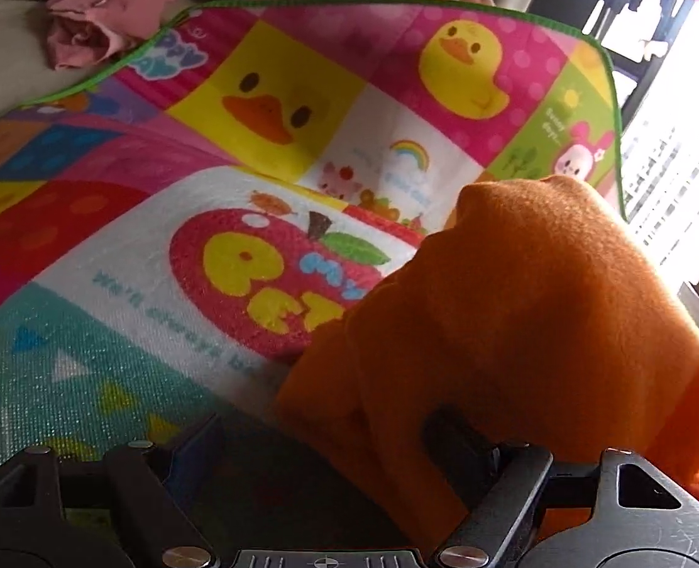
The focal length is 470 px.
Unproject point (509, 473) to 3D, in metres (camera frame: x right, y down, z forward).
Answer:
(0.033, 0.038, 0.086)

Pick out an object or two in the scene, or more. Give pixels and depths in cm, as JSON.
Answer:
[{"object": "orange garment", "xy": [525, 333], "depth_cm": 11.9}]

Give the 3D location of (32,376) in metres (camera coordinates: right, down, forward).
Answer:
(-0.116, 0.033, 0.141)

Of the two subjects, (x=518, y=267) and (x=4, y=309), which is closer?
(x=518, y=267)

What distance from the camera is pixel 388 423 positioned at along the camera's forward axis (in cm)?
12.6

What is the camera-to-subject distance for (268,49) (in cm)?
57.5

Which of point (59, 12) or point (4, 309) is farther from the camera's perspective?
point (59, 12)

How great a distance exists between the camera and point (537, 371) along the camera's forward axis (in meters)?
0.12

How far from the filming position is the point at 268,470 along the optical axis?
0.16 metres

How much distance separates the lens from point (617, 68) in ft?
8.35

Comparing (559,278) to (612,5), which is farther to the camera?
(612,5)

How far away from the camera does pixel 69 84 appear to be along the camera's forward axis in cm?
50.3

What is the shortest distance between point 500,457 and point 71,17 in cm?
79.9

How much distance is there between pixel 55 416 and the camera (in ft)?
0.44

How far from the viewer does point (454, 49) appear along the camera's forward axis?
0.52 metres

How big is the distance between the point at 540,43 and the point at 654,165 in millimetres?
2498

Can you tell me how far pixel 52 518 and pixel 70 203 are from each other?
23.1cm

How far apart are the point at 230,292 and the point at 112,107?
0.42 meters
